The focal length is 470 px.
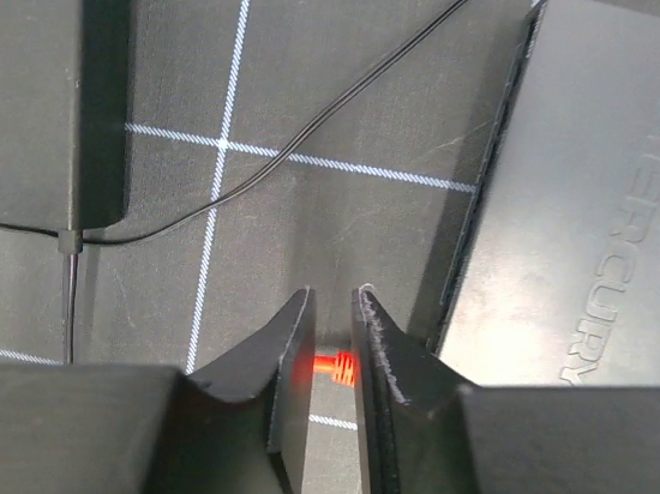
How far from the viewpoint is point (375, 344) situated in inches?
3.84

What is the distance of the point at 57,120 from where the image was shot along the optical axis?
0.508ft

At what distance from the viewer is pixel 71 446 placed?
0.03 metres

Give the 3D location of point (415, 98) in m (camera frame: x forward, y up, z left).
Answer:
(0.179, 0.057, -0.033)

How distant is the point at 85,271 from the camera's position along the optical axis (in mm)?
201

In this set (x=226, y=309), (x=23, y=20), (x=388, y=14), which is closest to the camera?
(x=23, y=20)

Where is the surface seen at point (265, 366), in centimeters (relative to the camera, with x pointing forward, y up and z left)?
(8.4, -2.1, 1.1)

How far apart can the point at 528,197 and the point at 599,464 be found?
0.14 metres

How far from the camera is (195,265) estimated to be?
196mm

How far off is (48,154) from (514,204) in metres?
0.16

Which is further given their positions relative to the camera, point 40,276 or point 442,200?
point 40,276

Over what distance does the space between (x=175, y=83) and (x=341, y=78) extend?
6.6 cm

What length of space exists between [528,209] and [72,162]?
0.15 metres

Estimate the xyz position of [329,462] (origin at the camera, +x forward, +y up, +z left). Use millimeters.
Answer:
(204, -93, 0)

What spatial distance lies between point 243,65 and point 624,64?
134 millimetres

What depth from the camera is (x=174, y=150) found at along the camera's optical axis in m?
0.19

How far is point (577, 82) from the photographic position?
14.8 cm

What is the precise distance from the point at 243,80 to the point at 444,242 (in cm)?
10.2

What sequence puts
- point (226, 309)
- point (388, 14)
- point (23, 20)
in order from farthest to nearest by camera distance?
point (226, 309) > point (388, 14) > point (23, 20)

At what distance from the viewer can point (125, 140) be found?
7.51 inches

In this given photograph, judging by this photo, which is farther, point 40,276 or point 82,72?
point 40,276

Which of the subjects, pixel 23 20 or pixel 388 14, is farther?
pixel 388 14

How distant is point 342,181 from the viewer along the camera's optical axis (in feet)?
0.61
